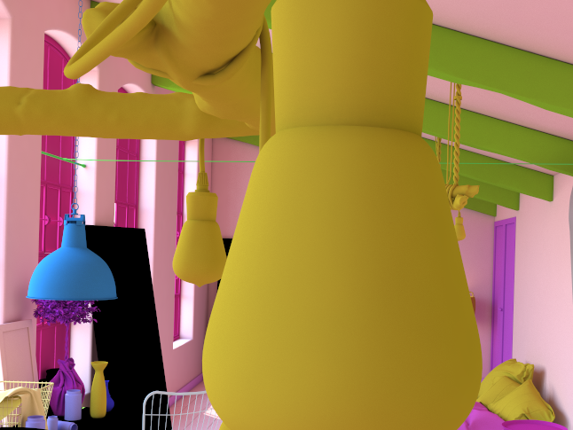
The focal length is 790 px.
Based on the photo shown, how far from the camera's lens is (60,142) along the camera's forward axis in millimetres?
6933

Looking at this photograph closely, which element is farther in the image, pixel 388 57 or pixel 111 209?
pixel 111 209

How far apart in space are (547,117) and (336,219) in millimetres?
6187

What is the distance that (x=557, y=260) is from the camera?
8.20 m

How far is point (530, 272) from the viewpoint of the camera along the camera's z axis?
9.46 meters

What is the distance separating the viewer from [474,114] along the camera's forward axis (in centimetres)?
664

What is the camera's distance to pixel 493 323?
12.0m

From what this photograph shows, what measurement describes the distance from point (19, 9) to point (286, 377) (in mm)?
5826

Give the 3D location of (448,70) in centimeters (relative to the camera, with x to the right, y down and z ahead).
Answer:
(96, -86, 467)

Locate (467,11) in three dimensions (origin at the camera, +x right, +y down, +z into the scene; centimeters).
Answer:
(99, -111, 430)

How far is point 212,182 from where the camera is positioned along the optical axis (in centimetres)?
1261

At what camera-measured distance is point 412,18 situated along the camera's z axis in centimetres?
27

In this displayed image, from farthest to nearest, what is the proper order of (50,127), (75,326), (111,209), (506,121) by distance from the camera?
(111,209) → (75,326) → (506,121) → (50,127)

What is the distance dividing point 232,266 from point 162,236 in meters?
9.44

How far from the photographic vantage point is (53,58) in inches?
266

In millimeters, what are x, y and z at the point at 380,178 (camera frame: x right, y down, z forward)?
(30, -12, 255)

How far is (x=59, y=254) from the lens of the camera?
476cm

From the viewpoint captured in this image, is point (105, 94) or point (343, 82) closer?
point (343, 82)

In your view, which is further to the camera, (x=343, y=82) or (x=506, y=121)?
(x=506, y=121)

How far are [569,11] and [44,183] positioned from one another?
440 centimetres

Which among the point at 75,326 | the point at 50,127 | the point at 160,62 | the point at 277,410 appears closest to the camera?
the point at 277,410

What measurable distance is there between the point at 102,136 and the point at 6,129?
15cm

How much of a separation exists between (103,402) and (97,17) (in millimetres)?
5207
